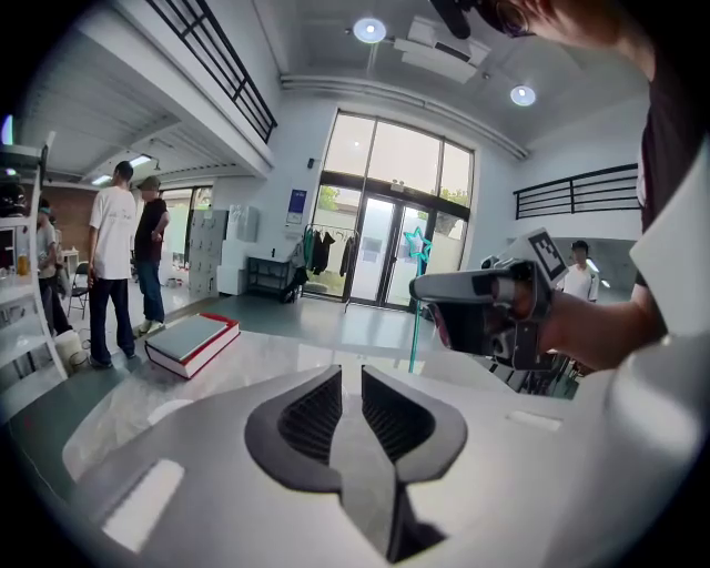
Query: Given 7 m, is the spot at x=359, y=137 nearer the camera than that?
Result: yes
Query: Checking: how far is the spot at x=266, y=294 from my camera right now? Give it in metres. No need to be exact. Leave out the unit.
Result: 3.0
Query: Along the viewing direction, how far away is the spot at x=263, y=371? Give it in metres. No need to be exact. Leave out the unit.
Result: 0.4
